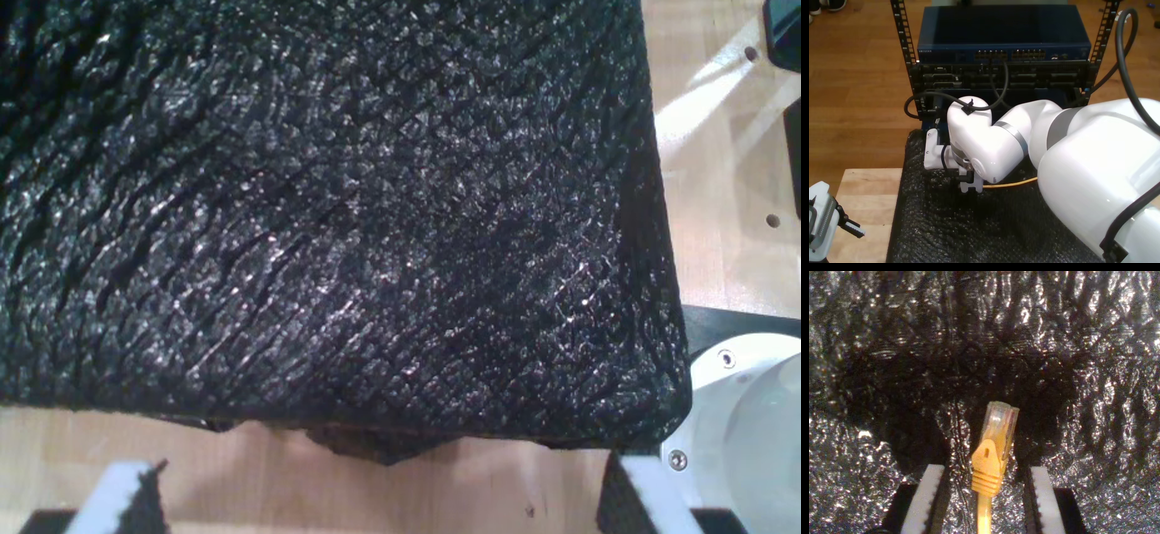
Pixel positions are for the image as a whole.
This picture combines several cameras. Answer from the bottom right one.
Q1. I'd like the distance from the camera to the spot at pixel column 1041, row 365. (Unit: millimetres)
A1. 125 mm.

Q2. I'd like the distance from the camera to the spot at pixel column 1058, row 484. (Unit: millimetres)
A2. 152 mm.

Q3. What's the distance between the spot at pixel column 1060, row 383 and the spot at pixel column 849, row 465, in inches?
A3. 3.5 in.

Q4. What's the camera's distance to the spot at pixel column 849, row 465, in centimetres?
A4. 13.4 cm.

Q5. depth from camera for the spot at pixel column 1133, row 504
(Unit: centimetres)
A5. 16.1 cm.

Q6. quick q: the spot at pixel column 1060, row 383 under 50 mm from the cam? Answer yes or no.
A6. No.

